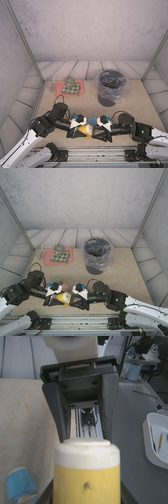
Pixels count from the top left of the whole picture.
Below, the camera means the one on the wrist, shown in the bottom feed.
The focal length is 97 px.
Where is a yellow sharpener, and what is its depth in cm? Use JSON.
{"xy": [86, 480], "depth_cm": 5.4}
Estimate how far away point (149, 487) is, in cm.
35.1
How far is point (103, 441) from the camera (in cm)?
6.3
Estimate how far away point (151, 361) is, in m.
1.043
